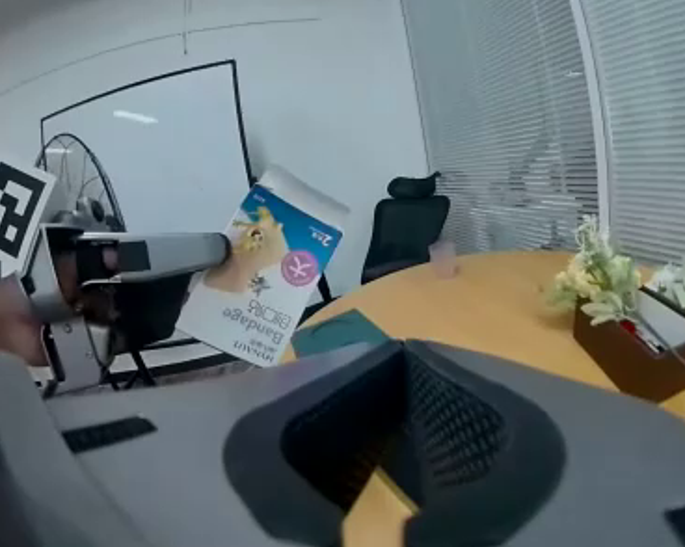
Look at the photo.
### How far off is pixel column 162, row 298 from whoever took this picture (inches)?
about 8.4in

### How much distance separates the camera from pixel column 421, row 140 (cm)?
about 150.2cm

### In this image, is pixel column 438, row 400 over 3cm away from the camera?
yes

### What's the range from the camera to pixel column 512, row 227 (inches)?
about 40.4in

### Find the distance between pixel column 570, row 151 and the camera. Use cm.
about 63.5cm

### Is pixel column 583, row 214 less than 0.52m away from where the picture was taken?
no

